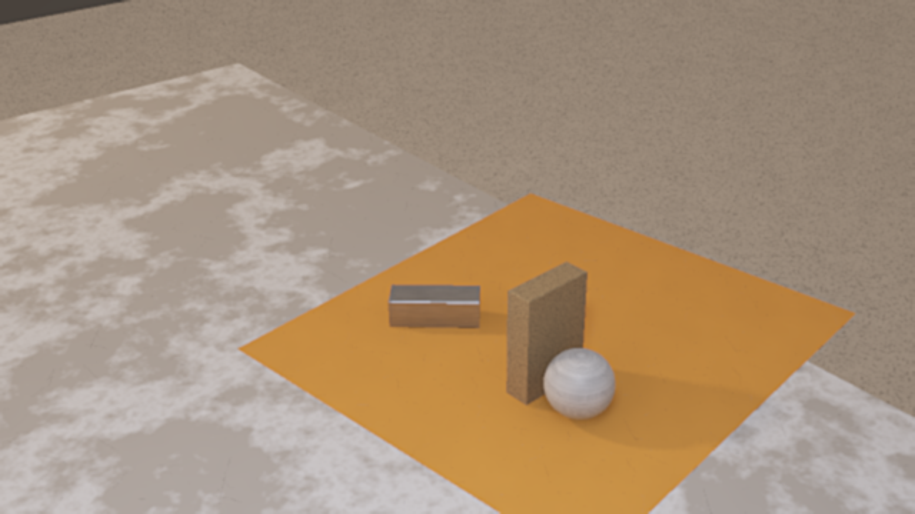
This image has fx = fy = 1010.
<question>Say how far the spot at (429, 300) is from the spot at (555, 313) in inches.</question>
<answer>6.0</answer>
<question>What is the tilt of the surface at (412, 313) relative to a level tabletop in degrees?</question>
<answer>90</answer>
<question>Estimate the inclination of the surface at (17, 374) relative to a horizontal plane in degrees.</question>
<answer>0</answer>
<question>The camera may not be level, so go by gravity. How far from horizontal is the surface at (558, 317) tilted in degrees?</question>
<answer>90</answer>
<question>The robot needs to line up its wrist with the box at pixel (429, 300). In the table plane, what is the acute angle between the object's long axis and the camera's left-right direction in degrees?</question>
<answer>3</answer>
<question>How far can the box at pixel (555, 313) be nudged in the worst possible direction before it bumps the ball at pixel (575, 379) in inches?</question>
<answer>0.2</answer>
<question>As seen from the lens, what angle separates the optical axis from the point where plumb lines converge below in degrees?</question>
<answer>60</answer>
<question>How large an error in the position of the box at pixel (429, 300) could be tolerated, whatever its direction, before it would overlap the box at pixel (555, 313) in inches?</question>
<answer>3.4</answer>
